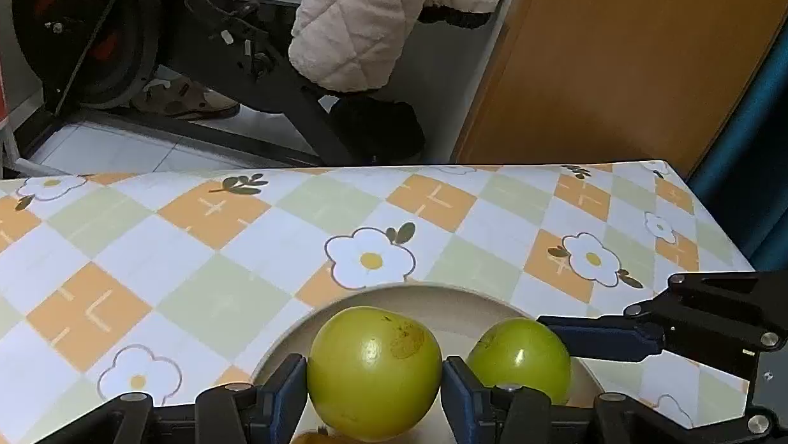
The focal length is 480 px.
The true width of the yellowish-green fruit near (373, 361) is 4.2 cm.
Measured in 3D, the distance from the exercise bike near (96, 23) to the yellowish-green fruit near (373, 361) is 105.2 cm.
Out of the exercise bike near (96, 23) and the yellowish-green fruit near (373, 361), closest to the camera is the yellowish-green fruit.
